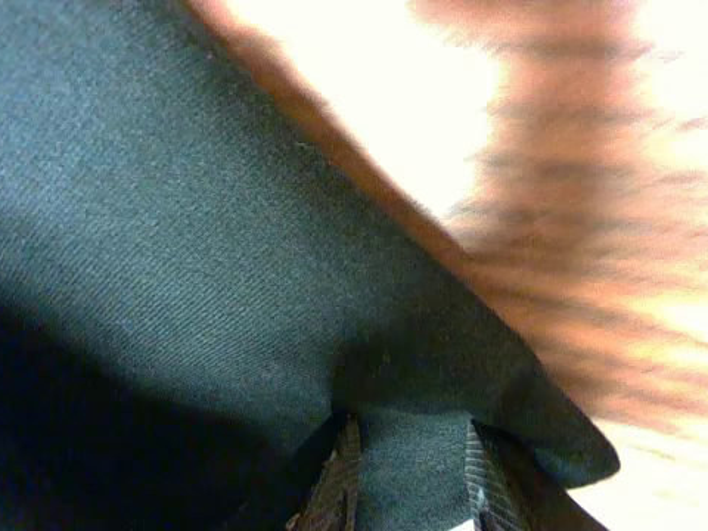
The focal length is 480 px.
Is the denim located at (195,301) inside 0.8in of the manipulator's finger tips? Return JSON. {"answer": false}
